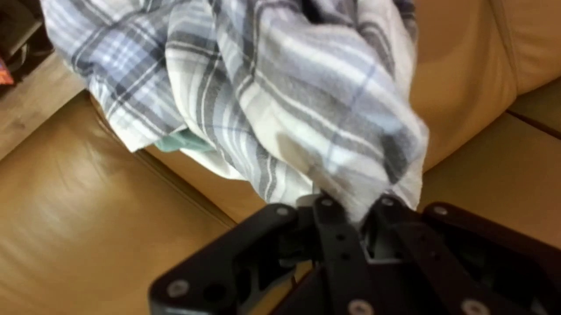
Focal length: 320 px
foreground pick, the surface at x=316, y=176 vs the surface at x=101, y=219 = surface at x=316, y=176
foreground pick, the surface at x=41, y=240 vs the surface at x=380, y=257 = surface at x=380, y=257
foreground pick, the surface at x=53, y=218 vs the surface at x=523, y=134 = surface at x=53, y=218
